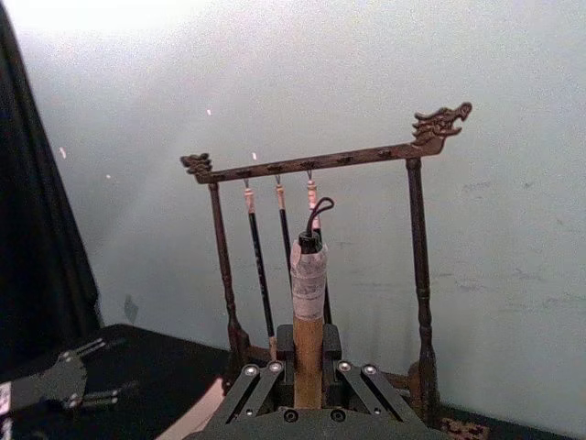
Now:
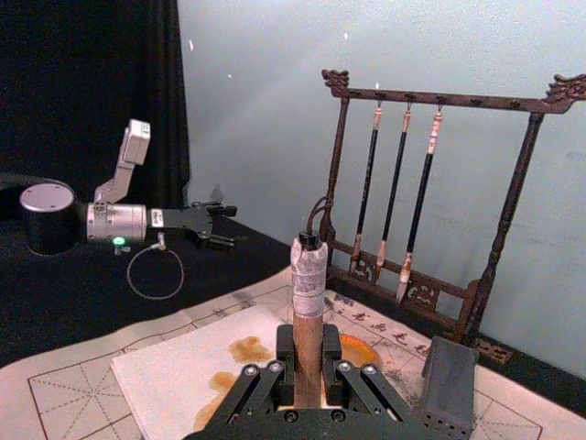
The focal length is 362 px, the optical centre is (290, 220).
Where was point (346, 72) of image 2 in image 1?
[206, 155]
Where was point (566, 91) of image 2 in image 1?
[432, 129]
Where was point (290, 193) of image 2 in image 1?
[203, 290]
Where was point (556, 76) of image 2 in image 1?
[416, 115]
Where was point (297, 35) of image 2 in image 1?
[161, 121]
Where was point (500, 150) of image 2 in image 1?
[397, 197]
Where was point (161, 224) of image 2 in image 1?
[7, 406]
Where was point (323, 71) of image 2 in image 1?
[183, 159]
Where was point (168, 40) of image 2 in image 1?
[36, 154]
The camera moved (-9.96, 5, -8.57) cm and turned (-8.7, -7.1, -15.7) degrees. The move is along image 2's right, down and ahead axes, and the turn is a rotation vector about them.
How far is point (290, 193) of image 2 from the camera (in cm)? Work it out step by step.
Same point in image 1: (203, 290)
Lens distortion: small
Corrected for the turn = (203, 290) rotated by (8.7, 7.1, 15.7) degrees = (242, 215)
Disparity in x = 242 - 290 = -48 px
Pixels from centre = 242 - 290 = -48 px
Depth = (focal length × move right - pixels from centre × move ahead) / disparity = (362 × (-9.96) - (-48) × (-8.57)) / (-48) = (-3605.52 - 411.36) / (-48) = -4016.88 / (-48) = 83.7 cm
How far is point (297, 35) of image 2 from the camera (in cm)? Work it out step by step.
Same point in image 1: (161, 121)
Lens distortion: small
Corrected for the turn = (161, 121) rotated by (8.7, 7.1, 15.7) degrees = (243, 37)
Disparity in x = 243 - 297 = -54 px
Pixels from centre = 243 - 290 = -47 px
Depth = (focal length × move right - pixels from centre × move ahead) / disparity = (362 × (-9.96) - (-47) × (-8.57)) / (-54) = (-3605.52 - 402.79) / (-54) = -4008.31 / (-54) = 74.2 cm
